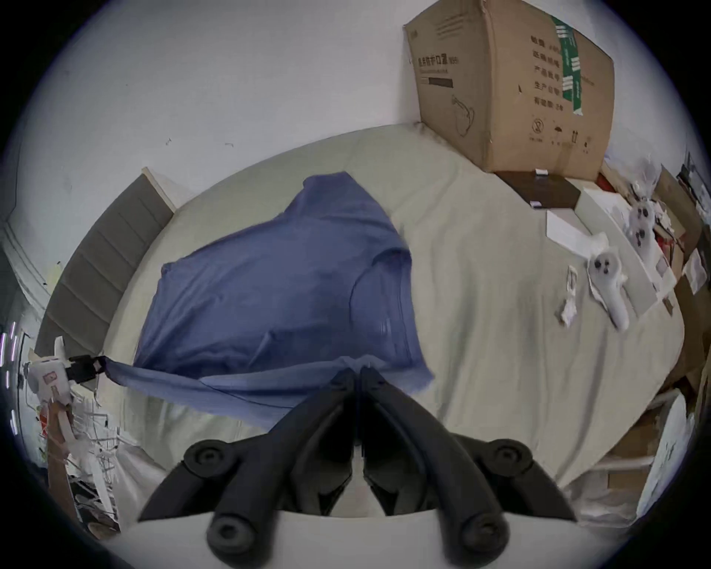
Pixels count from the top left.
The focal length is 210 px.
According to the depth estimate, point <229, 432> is 20.2 centimetres from the camera.
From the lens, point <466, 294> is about 24.7 centimetres away.
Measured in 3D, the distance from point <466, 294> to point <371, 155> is 52.5 centimetres.
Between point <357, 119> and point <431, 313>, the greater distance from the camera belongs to point <357, 119>.
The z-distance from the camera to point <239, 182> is 75.9 centimetres.
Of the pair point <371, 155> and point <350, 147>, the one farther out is point <350, 147>.
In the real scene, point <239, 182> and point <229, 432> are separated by 91.8 centimetres, point to point.
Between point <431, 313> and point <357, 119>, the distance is 95.0 centimetres.
